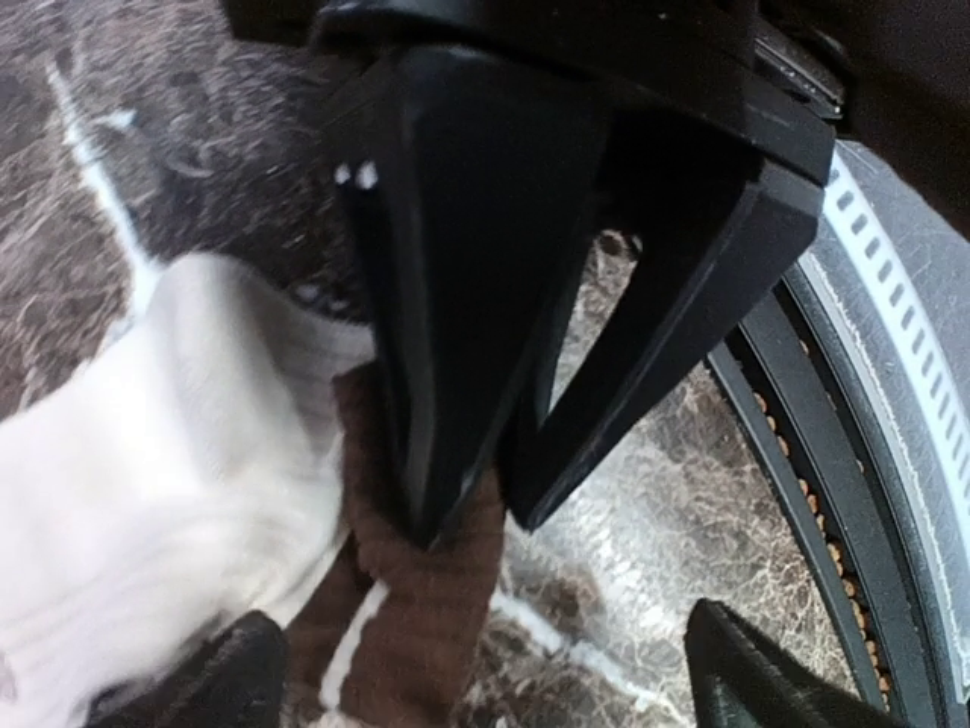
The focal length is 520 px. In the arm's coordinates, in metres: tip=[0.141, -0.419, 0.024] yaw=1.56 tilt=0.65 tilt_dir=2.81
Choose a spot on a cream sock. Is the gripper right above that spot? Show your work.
Cream sock: pixel (173, 492)
Where the gripper would land: (483, 640)
Gap right in the picture ≈ -0.064 m
Gap up in the picture ≈ 0.028 m
Picture right, in the arm's axes = (cos(yaw), sin(yaw)) = (cos(1.56), sin(1.56)) = (0.011, 1.000)
Picture up, in the arm's axes = (-sin(yaw), cos(yaw)) = (-1.000, 0.011)
Move = gap right × picture right + gap up × picture up = -0.064 × (0.011, 1.000) + 0.028 × (-1.000, 0.011) = (-0.029, -0.064) m
Goal = tip + move = (0.141, -0.419) + (-0.029, -0.064) = (0.112, -0.483) m
Distance to move = √((-0.029)² + (-0.064)²) = 0.070 m
Lined up (within 0.02 m)? 0.070 ≥ 0.02, so no
